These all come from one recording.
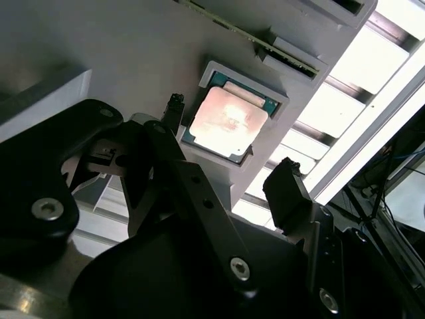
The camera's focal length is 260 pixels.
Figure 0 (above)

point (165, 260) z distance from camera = 7 cm.
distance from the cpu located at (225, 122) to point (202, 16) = 6 cm.
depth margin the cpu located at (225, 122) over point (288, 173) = 3 cm.
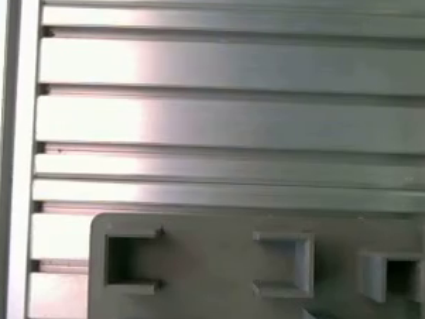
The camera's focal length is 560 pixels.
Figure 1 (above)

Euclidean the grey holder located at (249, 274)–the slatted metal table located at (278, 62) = 14 cm.
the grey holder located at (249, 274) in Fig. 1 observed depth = 36 cm.
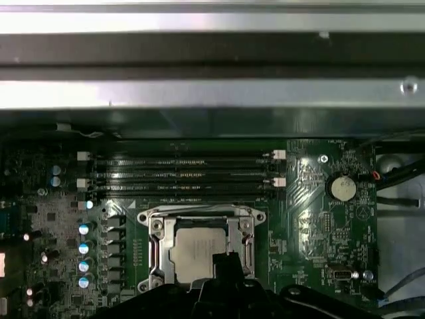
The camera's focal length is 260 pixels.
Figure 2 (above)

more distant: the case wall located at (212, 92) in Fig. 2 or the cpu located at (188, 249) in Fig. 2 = The cpu.
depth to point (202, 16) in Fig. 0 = 15 cm.
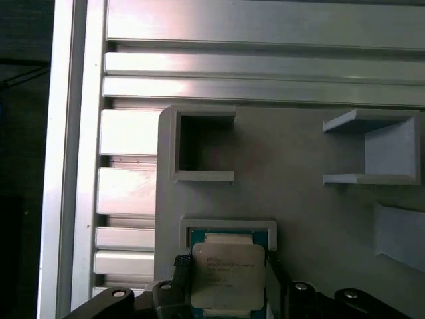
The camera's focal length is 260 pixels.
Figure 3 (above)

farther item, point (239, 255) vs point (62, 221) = Point (62, 221).
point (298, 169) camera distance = 17 cm.
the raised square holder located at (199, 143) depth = 17 cm.
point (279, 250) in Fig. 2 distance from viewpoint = 21 cm.
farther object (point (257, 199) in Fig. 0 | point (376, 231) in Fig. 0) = Point (376, 231) in Fig. 0.
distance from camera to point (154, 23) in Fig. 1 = 39 cm.
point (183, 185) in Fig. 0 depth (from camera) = 8 cm.
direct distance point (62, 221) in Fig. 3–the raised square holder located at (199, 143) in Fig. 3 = 11 cm.
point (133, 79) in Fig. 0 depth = 18 cm.
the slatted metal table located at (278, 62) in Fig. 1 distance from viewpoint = 38 cm.
